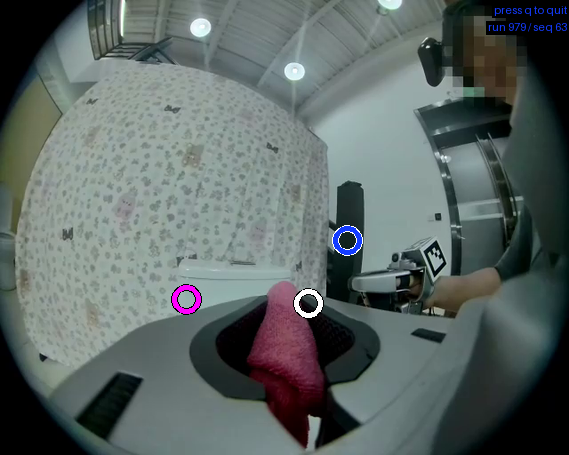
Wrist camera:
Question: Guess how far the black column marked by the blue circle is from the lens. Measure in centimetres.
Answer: 87.4 cm

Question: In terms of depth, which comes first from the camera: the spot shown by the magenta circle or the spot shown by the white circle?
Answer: the spot shown by the white circle

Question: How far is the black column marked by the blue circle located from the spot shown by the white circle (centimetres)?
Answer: 90.1 cm

